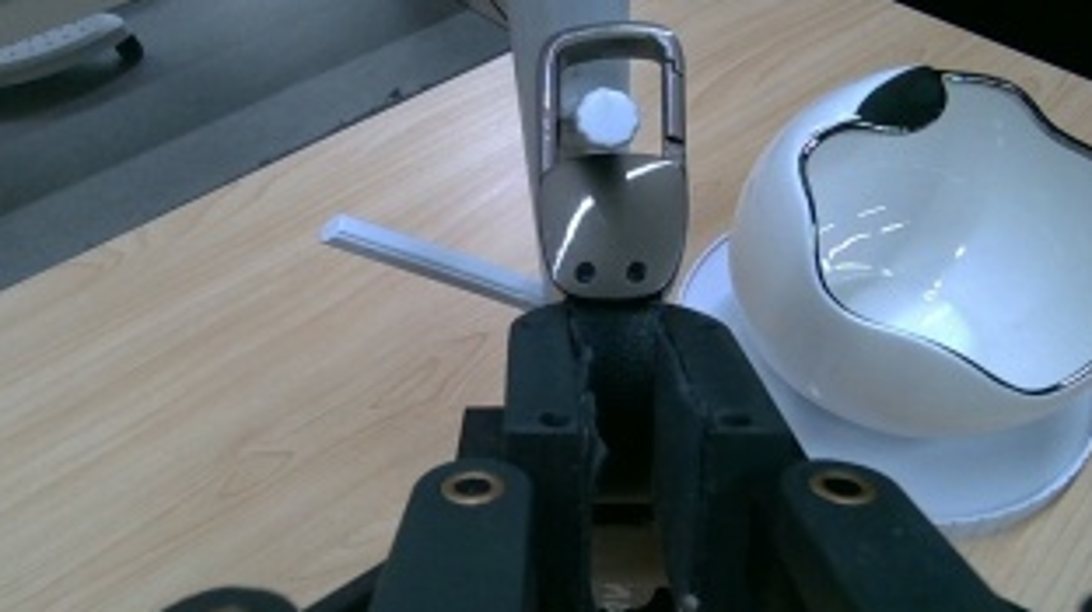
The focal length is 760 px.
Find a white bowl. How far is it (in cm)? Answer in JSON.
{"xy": [936, 232], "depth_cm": 31.1}
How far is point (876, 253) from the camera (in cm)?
31.5
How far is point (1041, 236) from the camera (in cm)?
28.4
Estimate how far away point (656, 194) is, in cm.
9.7
